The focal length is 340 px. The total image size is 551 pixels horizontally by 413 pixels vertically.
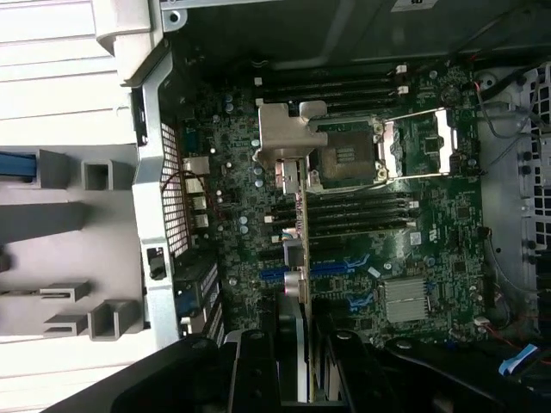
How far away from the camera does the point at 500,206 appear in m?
0.375

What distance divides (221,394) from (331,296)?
10.92 inches

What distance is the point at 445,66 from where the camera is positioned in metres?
0.350

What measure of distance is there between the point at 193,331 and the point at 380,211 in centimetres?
21.8

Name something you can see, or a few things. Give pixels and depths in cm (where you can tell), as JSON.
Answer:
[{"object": "gpu", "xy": [302, 258]}, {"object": "open CPU socket", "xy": [344, 159], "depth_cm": 35.0}]

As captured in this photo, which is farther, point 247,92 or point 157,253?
point 247,92

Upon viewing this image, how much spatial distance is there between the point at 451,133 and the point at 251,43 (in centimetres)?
19.1

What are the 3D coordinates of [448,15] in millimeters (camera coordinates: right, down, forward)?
(135, -152, 261)

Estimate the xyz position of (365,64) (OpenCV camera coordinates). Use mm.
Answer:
(92, -149, 343)

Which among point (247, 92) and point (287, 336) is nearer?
point (287, 336)

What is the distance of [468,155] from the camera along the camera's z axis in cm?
35.5

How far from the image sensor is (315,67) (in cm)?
34.4

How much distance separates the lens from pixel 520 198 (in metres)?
0.375

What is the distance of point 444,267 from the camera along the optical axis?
0.362 metres

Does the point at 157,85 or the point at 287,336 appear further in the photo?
the point at 157,85

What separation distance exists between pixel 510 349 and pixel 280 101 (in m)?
0.352

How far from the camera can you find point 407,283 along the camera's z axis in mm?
357

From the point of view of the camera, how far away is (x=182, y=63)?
24.5 centimetres
